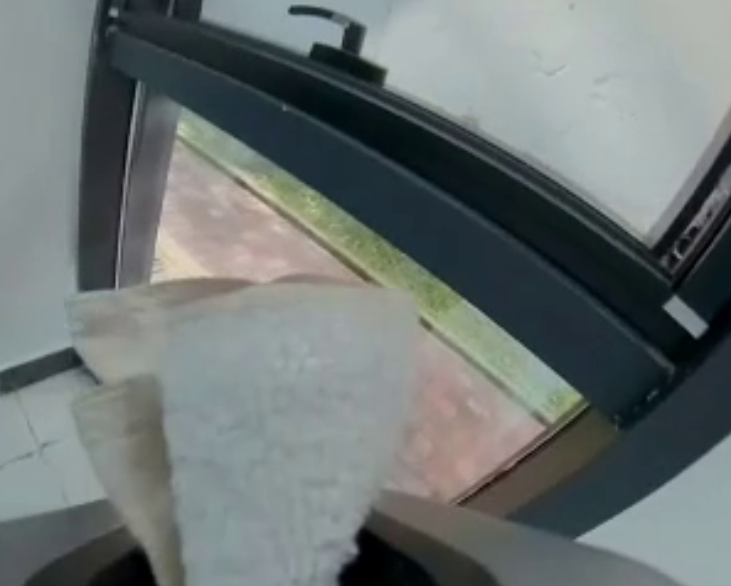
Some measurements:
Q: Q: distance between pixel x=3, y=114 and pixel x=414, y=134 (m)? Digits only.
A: 0.692
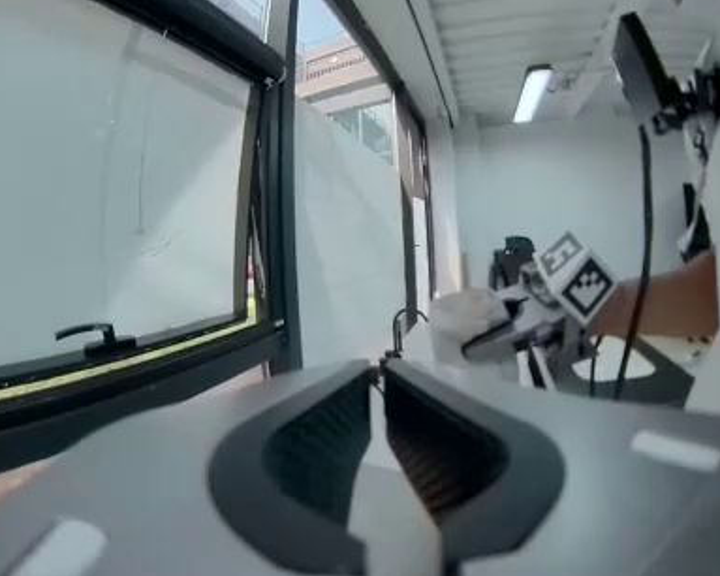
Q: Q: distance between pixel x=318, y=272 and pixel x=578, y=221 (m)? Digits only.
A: 3.119
